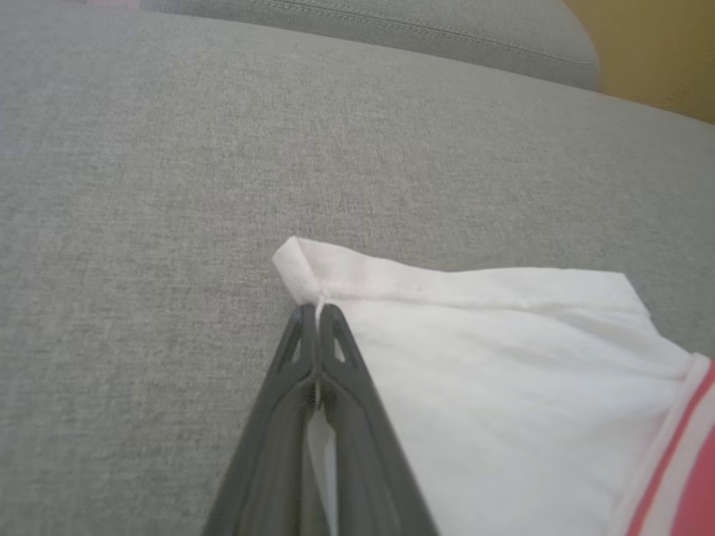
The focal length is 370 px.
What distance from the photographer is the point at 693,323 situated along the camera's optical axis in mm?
159

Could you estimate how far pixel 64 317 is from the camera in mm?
90

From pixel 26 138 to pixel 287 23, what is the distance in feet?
0.98

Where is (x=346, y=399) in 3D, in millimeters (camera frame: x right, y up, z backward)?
(-2, -26, -72)

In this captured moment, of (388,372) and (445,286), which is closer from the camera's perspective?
(388,372)

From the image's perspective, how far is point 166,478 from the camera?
0.258ft

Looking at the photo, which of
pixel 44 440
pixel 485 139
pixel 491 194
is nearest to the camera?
pixel 44 440

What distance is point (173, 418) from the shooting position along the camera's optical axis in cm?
8.6

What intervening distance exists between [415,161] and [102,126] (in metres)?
0.13

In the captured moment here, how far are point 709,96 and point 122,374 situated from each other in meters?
0.66

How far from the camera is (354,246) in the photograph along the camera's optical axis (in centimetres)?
13.1

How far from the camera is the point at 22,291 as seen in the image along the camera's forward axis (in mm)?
91

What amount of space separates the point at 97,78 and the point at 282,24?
0.25m

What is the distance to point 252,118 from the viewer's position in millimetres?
158

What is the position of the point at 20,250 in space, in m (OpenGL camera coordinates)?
(-0.101, 0.006, -0.097)

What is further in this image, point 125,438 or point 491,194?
point 491,194

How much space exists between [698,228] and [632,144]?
70 mm

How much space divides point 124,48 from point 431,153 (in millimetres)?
160

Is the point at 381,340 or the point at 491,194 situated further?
the point at 491,194

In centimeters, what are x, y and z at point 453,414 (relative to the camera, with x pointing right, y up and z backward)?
(2.7, -4.2, -10.5)

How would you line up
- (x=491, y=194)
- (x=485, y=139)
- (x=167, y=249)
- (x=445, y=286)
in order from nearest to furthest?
(x=167, y=249), (x=445, y=286), (x=491, y=194), (x=485, y=139)

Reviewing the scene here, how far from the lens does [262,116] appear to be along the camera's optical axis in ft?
0.53

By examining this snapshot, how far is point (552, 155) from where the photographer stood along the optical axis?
0.20m
